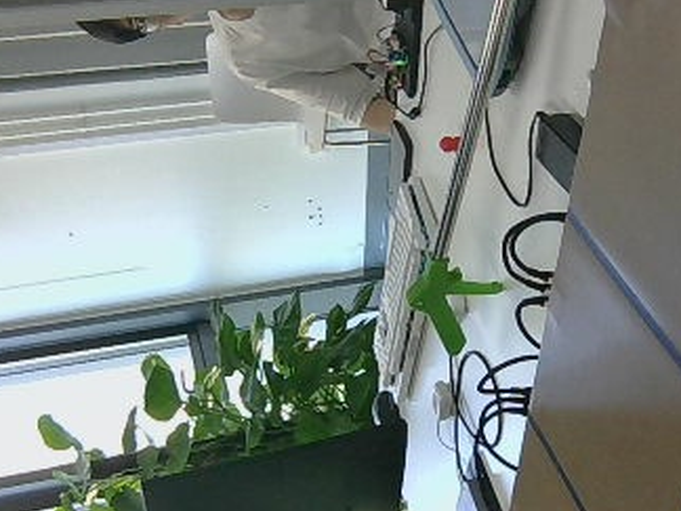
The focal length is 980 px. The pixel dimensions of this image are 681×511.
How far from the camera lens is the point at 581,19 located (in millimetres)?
884

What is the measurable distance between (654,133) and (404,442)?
0.625 metres

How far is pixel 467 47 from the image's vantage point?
1.097 metres

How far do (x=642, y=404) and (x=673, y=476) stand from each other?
58 mm

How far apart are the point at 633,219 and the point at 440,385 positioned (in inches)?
30.39

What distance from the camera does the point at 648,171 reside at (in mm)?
665

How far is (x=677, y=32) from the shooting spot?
23.97 inches

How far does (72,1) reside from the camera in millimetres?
563

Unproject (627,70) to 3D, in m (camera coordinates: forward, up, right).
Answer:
(0.675, 0.128, 0.199)

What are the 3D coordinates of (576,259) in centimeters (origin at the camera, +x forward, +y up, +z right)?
(79.3, -0.3, 19.4)

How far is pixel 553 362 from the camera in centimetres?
86.5

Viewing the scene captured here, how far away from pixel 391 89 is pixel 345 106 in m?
0.417

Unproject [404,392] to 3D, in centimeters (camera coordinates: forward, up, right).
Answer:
(165.3, -23.3, 10.9)

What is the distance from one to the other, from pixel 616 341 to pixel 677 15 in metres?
0.255

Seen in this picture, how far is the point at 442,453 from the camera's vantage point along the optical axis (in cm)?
148.3

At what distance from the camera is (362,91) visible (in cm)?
183.6

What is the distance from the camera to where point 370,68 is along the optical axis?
1827 mm
